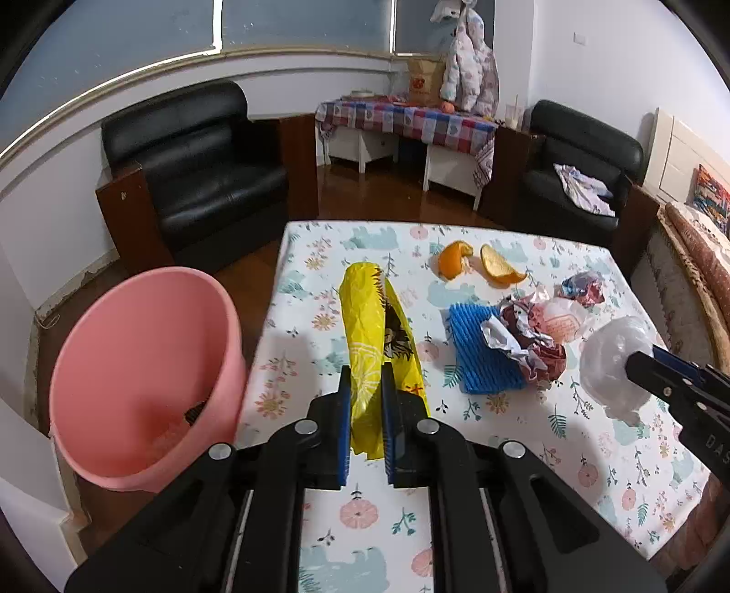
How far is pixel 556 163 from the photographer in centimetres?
122.5

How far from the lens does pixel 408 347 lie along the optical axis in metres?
0.133

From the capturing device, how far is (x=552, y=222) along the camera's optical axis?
111.2 centimetres

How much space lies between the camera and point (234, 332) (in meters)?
0.188

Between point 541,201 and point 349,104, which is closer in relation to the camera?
point 541,201

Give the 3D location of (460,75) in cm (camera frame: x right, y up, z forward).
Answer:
(56.3, 135.1, 120.8)

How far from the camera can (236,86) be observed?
106.9 centimetres

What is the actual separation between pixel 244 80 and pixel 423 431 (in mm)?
1894

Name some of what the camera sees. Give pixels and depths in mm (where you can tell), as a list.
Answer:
- yellow wrapper (372, 328): 119 mm
- floral tablecloth (593, 456)
- pink bin (137, 365): 251 mm

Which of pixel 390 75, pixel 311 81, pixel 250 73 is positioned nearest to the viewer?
pixel 250 73

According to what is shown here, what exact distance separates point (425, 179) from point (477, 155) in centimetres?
42.3

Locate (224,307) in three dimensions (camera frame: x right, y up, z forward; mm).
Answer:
(-113, -5, 205)

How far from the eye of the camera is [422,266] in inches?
12.17

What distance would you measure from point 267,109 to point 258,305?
1.371 metres

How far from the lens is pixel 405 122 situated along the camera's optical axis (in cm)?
141.1

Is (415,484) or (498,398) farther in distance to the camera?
(498,398)

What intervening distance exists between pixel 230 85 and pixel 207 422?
1.663 meters

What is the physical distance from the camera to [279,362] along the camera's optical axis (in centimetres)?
21.1
